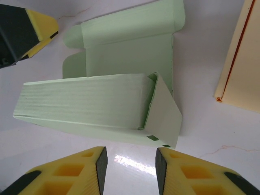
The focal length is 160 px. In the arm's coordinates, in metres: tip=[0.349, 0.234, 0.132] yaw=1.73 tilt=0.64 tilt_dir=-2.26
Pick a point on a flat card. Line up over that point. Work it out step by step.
Flat card: at (239, 61)
Spot straight below the gripper: (147, 142)
Gap right in the image ≈ 0.064 m
Gap up in the image ≈ 0.064 m
Image right, in the arm's axes = (cos(yaw), sin(yaw)) = (cos(1.73), sin(1.73)) = (-0.159, 0.987)
Image up, in the arm's axes = (-sin(yaw), cos(yaw)) = (-0.987, -0.159)
Move = gap right × image right + gap up × image up = 0.064 × (-0.159, 0.987) + 0.064 × (-0.987, -0.159) = (-0.073, 0.053) m
Target = tip + move = (0.349, 0.234) + (-0.073, 0.053) = (0.276, 0.287) m
Length of the move = √((-0.073)² + 0.053²) = 0.090 m
Lined up before moving (within 0.02 m)? 0.090 ≥ 0.02, so no
